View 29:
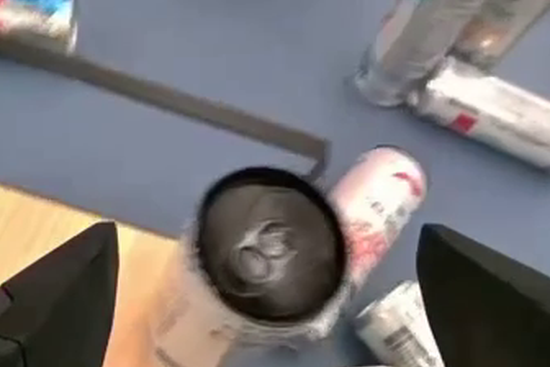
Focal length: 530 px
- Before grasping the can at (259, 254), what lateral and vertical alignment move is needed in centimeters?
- left: 0.0 cm and down: 3.2 cm
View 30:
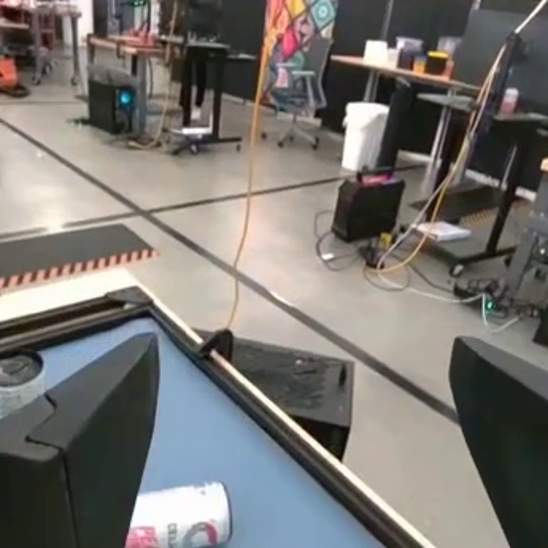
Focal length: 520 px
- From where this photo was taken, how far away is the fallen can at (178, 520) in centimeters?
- 46.9 cm
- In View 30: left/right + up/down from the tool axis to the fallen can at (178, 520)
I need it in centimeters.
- left: 9.4 cm and down: 32.6 cm
